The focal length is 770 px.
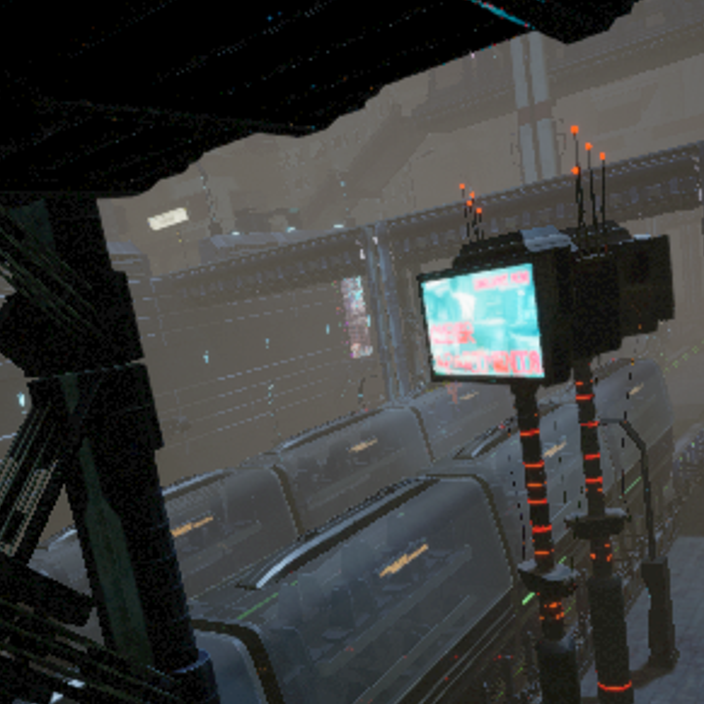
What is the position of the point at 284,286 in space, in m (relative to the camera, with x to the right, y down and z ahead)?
(-3.52, -2.99, 39.72)

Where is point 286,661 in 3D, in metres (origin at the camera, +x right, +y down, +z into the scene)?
(-1.11, 5.23, 12.30)

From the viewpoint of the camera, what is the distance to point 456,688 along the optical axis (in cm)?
1498

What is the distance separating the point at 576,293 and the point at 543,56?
162 ft

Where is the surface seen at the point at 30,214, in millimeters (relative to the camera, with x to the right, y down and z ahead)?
(-2340, -957, 5679)

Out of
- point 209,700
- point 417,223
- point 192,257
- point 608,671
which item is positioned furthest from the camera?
point 192,257

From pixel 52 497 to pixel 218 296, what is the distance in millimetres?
37233

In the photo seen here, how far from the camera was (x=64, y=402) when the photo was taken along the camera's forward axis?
5.74m

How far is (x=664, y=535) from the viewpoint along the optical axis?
23.4 meters

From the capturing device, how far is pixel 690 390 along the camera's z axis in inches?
2147

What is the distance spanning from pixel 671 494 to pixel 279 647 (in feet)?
75.6

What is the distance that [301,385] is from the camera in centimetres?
5154

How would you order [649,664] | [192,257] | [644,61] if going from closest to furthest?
[649,664] → [644,61] → [192,257]

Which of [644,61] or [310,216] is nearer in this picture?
[644,61]

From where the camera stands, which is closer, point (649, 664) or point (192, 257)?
point (649, 664)

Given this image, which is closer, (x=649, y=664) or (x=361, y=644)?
(x=361, y=644)

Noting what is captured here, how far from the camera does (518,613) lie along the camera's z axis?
58.7 feet

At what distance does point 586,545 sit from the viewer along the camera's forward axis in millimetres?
22094

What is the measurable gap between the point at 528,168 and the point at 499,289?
4821 centimetres

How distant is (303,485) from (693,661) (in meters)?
11.7

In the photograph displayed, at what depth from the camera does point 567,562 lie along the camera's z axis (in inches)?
819

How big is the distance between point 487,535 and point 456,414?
48.1 ft

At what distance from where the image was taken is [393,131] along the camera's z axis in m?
62.5
